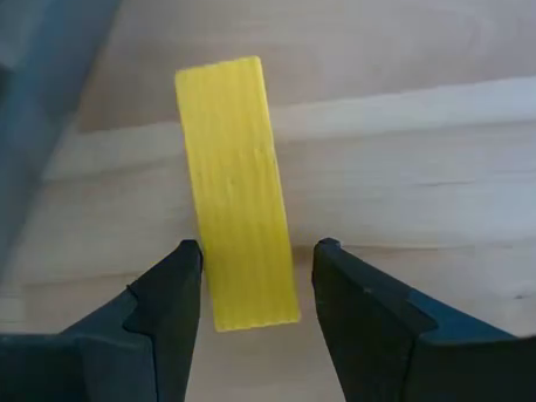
I'm curious how wide the flat yellow block @ column 235, row 191 is. [cm] Digits only. 2.4
How long is the flat yellow block @ column 235, row 191 in reality, in cm? Digits only. 7.2
i need the depth for the flat yellow block @ column 235, row 191
[cm] Digits only. 10.3
